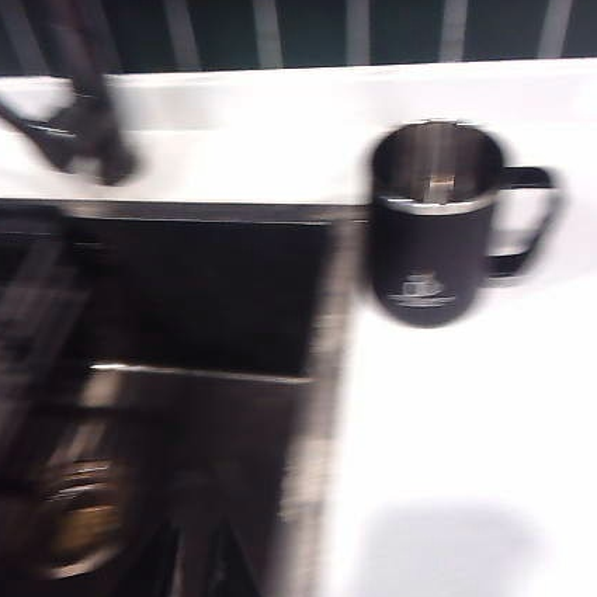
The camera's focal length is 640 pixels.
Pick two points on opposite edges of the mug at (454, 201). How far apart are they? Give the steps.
Physical span ≈ 12.3 cm
Edges: (386, 310), (493, 140)
Apparent span = √((493 - 386)² + (310 - 140)²) = 201 px
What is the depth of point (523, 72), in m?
0.527
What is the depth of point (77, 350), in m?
0.595
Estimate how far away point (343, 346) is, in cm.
42.3
